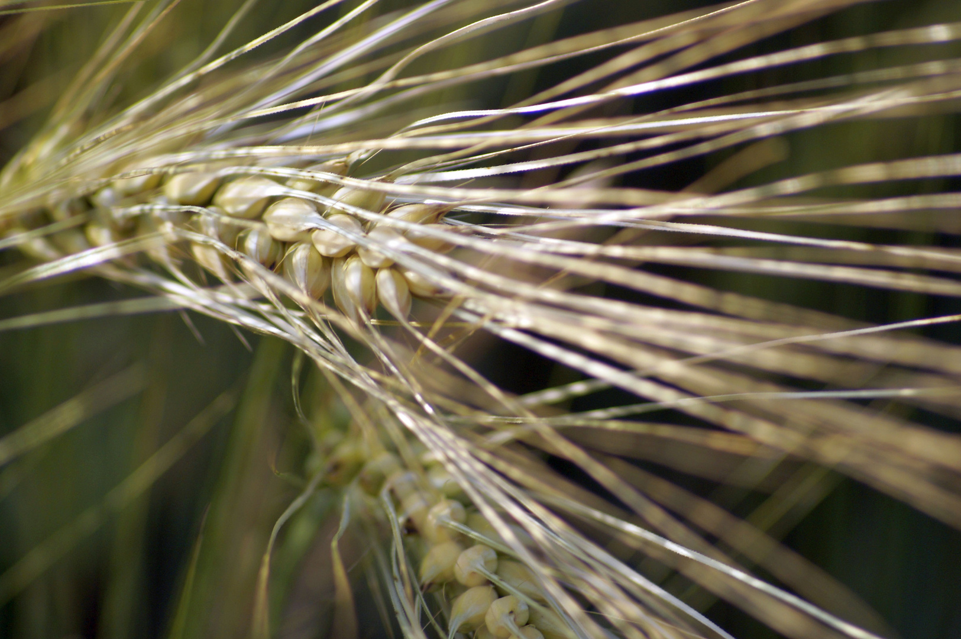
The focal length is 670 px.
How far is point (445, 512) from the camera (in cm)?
8.8
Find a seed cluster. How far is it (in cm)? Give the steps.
Location: (278, 232)
Opposite edges: (58, 206), (448, 249)
Apparent size = √((448 - 58)² + (249 - 206)²) = 392 px
Actual size ≈ 4.3 cm
Distance from the camera = focal length × actual size / apparent size = 670 × 4.3 / 392 = 7.3 cm
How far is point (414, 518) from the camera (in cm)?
9.2
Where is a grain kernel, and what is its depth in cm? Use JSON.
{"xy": [246, 196], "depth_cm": 7.6}
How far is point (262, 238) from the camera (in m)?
0.07
